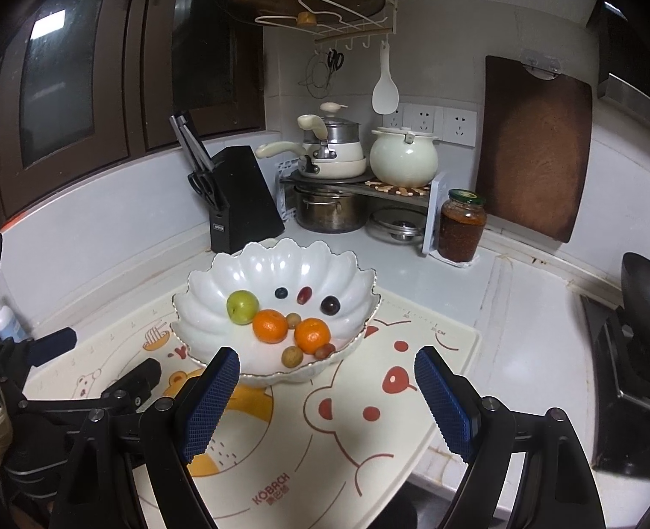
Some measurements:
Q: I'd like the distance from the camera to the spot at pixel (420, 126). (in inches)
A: 22.9 inches
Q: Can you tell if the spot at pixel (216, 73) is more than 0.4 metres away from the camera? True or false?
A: true
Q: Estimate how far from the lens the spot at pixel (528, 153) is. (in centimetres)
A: 41.6 centimetres
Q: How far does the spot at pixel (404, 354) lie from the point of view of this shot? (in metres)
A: 0.328 metres
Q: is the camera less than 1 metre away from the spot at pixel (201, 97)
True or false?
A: true
